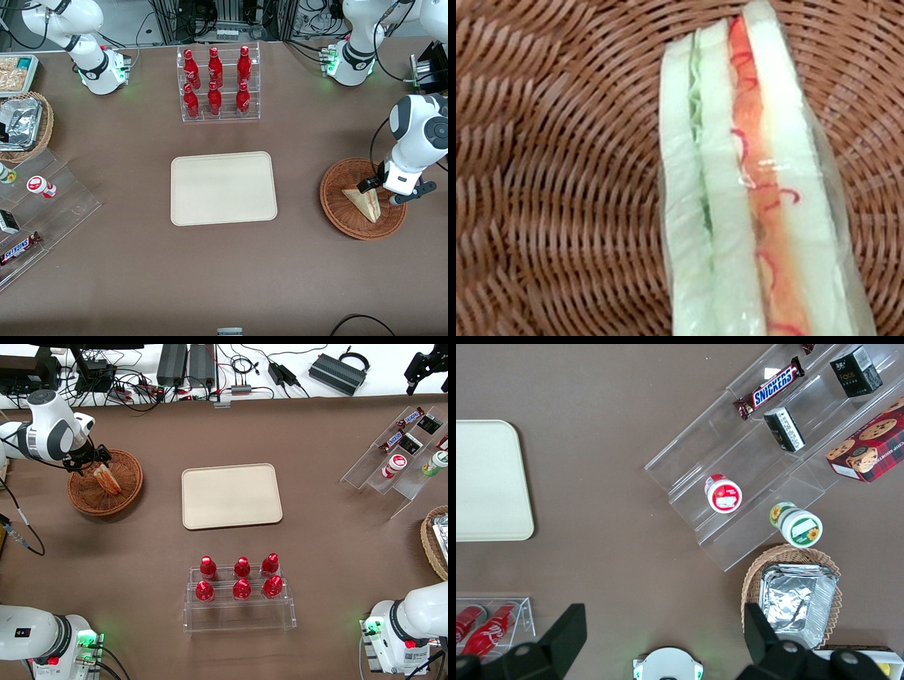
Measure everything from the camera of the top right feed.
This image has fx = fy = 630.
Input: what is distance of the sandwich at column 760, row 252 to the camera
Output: 172 mm
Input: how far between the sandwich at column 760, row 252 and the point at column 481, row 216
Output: 149 mm
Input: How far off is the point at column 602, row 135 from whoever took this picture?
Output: 272 mm
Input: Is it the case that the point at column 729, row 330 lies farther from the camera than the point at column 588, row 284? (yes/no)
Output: no
